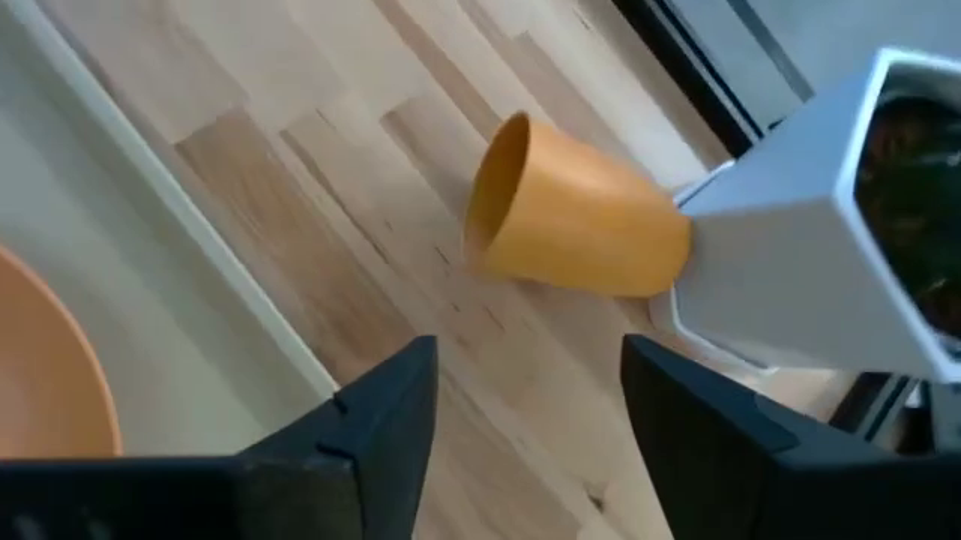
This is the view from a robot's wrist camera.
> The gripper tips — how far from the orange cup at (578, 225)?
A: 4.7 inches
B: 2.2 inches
A
